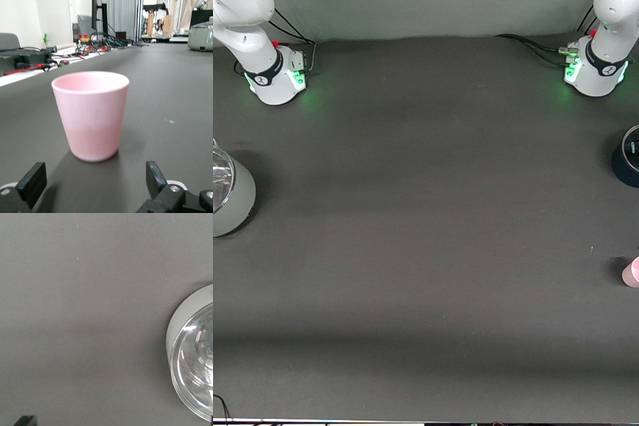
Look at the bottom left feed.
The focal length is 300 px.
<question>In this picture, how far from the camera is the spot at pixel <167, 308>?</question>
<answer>0.601 metres</answer>
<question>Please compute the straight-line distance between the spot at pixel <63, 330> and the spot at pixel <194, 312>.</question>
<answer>0.298 metres</answer>
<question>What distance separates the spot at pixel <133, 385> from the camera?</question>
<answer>0.664 metres</answer>
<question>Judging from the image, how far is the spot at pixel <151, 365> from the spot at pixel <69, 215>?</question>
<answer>0.351 metres</answer>
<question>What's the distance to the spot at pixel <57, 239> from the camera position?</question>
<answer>0.599 metres</answer>
